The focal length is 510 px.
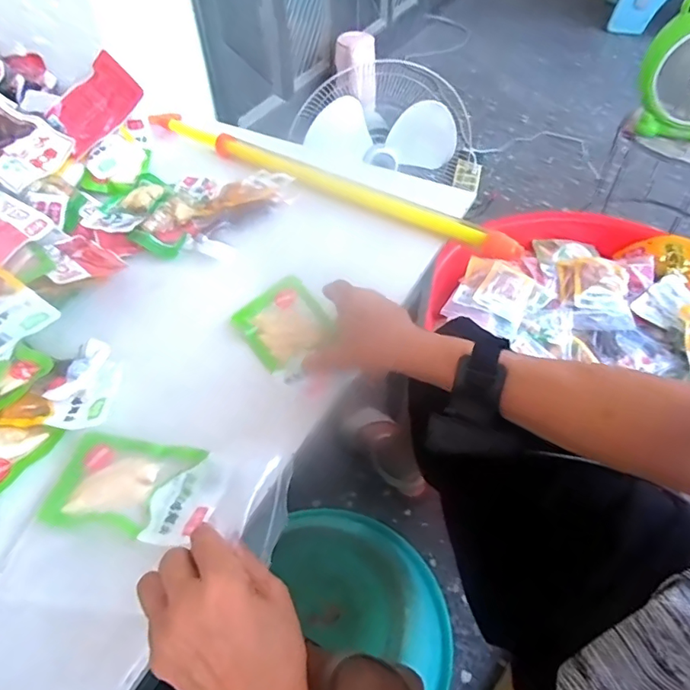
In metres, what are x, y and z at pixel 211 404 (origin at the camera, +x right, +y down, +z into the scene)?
(-0.124, 0.055, 0.472)

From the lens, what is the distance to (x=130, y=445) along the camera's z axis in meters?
0.440

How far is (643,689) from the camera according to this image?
1.136ft

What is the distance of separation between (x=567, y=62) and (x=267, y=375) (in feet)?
6.916

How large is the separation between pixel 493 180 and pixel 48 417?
53.86 inches

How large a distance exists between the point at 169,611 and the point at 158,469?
156 millimetres

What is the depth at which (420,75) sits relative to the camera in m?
1.062

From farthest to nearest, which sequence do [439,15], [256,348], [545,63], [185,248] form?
1. [439,15]
2. [545,63]
3. [185,248]
4. [256,348]

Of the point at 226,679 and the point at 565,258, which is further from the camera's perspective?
the point at 565,258

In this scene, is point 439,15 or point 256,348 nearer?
point 256,348

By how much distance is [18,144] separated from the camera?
0.657 metres

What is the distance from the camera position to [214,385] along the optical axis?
0.487 meters

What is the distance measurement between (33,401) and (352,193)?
17.12 inches

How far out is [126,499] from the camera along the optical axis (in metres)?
0.405

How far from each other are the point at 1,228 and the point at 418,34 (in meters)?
2.141

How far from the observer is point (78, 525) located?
1.292 ft

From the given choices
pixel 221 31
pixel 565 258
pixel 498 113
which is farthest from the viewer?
pixel 498 113

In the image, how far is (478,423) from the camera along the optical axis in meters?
0.408

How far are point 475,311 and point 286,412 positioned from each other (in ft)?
1.872

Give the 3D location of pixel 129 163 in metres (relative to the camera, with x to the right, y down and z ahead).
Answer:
(-0.301, -0.254, 0.713)

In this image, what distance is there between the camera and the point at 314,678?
0.560 metres

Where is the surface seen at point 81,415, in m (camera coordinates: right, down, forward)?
(-0.238, 0.064, 0.460)

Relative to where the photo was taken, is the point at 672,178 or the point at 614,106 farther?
the point at 614,106
